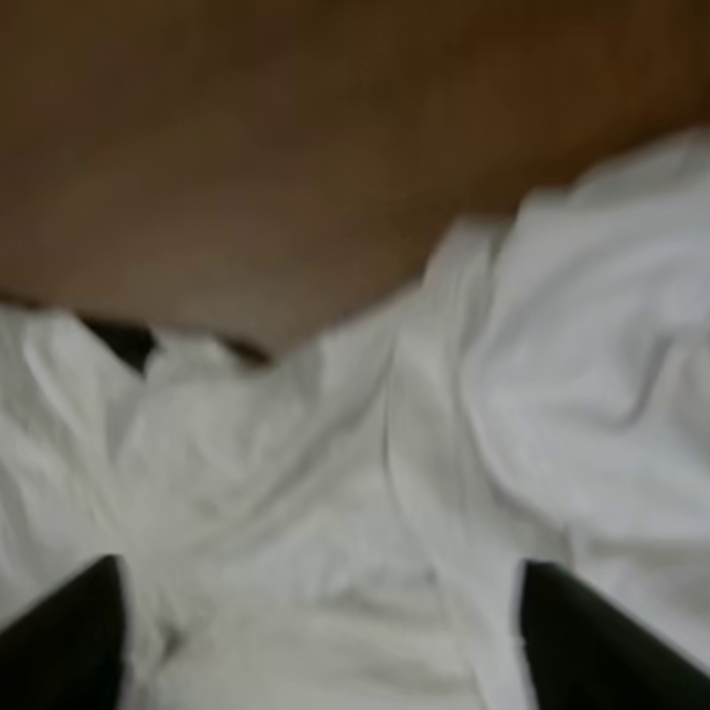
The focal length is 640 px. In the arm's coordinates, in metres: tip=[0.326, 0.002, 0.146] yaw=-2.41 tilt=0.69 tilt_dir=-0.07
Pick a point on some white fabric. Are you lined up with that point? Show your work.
White fabric: pixel (651, 403)
Spot straight below the gripper: (548, 472)
Gap right in the image: about 0.033 m
Gap up in the image: about 0.024 m
Image right, in the arm's axes = (cos(yaw), sin(yaw)) = (cos(-2.41), sin(-2.41)) = (-0.744, -0.668)
Image up, in the arm's axes = (-sin(yaw), cos(yaw)) = (0.668, -0.744)
Move = gap right * image right + gap up * image up = 0.033 * (-0.744, -0.668) + 0.024 * (0.668, -0.744) = (-0.009, -0.040) m
New position = tip + move = (0.326, 0.002) + (-0.009, -0.040) = (0.317, -0.038) m
Length of the move = sqrt((-0.009)^2 + (-0.040)^2) = 0.041 m
Lined up (within 0.02 m)? 0.041 >= 0.02, so no
